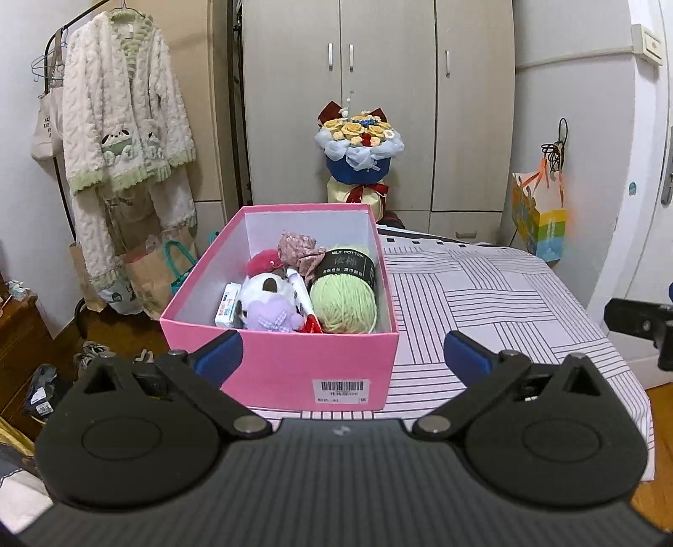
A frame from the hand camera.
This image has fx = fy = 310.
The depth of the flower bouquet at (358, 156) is 33.5 inches.
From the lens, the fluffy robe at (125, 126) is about 30.9 inches away.
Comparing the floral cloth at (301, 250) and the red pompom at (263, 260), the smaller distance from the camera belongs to the floral cloth.
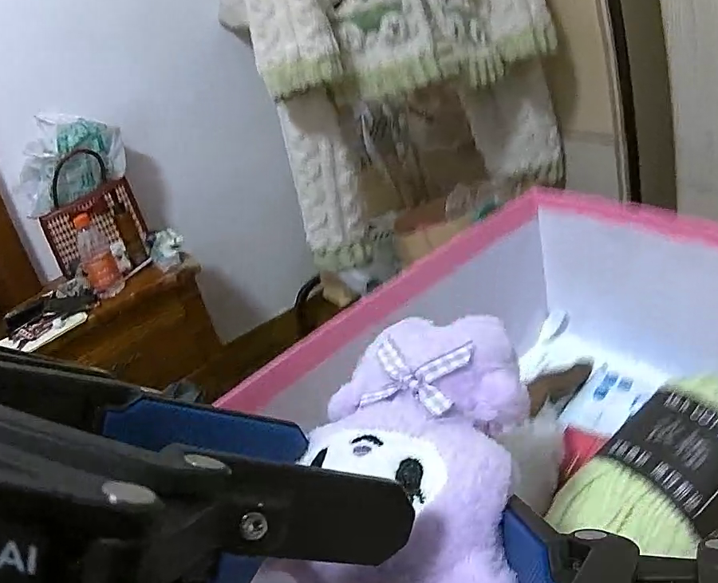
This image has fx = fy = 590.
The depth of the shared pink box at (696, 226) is 11.2 inches.
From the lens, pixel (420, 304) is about 12.7 inches away.
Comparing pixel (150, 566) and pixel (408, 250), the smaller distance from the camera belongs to pixel (150, 566).
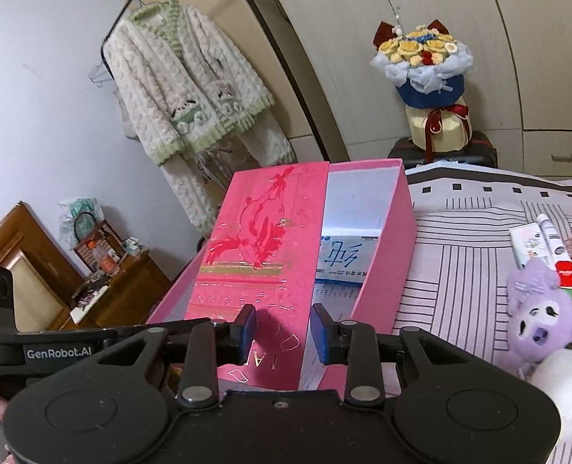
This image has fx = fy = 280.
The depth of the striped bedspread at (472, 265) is 11.2 inches.
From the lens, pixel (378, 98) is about 35.3 inches away.
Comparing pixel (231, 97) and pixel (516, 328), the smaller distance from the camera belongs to pixel (516, 328).
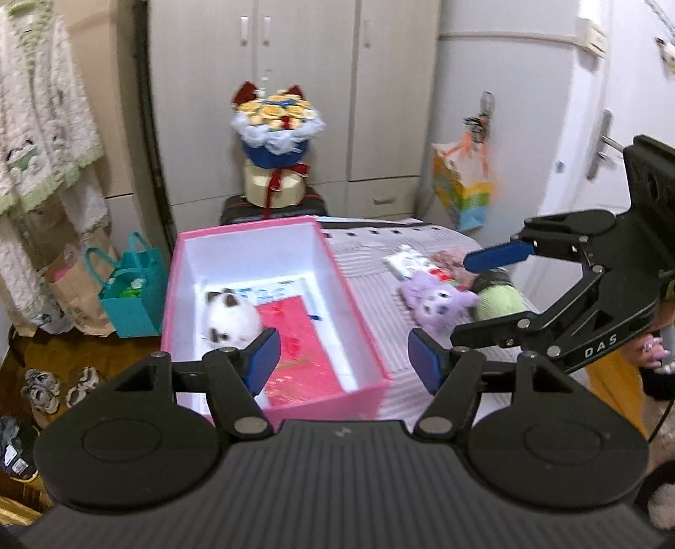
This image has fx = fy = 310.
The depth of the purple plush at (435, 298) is 18.0 inches.
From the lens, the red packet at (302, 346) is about 15.9 inches away.
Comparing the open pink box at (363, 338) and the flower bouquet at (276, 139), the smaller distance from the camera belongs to the open pink box.
